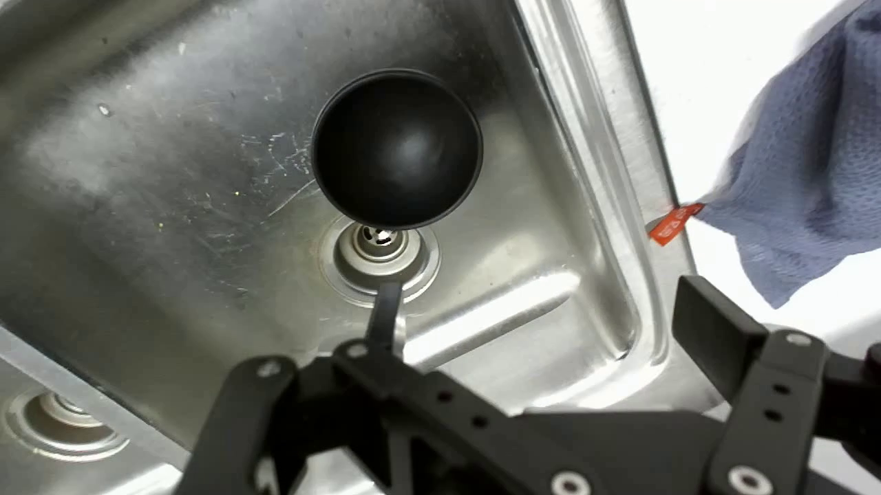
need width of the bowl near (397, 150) 121 mm
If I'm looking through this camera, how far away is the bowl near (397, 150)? 379 mm
